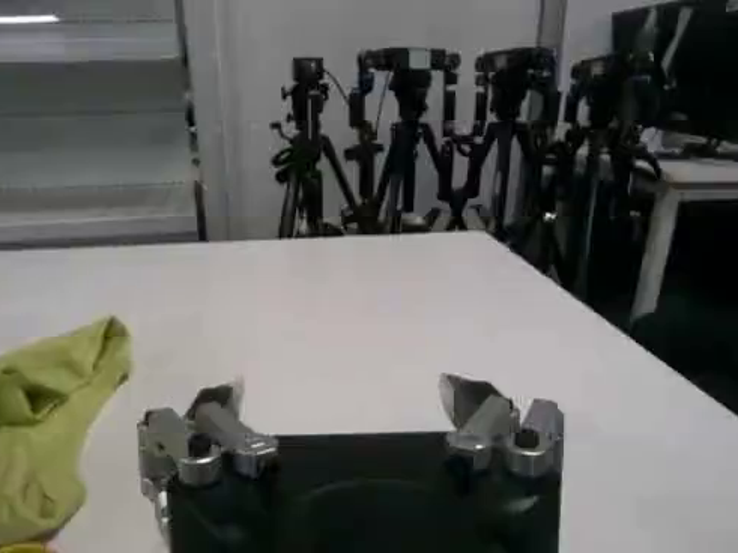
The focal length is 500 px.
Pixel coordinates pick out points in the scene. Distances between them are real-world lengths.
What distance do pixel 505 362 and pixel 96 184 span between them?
1370 millimetres

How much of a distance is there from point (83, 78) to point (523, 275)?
4.271ft

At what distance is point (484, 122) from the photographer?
1.504 meters

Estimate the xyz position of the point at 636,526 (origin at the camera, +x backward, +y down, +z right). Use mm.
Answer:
(-261, 128, 137)

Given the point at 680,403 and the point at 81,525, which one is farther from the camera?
the point at 680,403

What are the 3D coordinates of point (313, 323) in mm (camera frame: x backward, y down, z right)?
(-479, 46, -54)

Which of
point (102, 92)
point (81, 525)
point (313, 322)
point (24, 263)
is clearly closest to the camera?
point (81, 525)

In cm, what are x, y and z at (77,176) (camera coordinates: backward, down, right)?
(-137.8, -28.8, -84.1)

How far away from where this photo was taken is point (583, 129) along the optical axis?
1.428 meters

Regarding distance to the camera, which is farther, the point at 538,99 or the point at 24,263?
the point at 538,99

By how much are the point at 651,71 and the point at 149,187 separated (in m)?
1.327

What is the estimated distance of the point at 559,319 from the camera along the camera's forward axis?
492 millimetres

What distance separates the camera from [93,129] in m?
1.346

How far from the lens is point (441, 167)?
1411 millimetres

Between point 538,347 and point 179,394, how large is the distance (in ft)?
0.981

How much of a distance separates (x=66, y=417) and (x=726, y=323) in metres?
1.050

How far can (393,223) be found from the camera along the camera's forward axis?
133.1 cm

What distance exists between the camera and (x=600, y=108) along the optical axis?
1398 mm

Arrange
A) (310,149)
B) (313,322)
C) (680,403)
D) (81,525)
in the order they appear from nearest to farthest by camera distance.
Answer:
(81,525) < (680,403) < (313,322) < (310,149)

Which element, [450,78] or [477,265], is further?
[450,78]

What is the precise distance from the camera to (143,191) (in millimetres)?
1343

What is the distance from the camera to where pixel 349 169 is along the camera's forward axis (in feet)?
4.961

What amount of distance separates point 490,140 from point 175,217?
865 millimetres
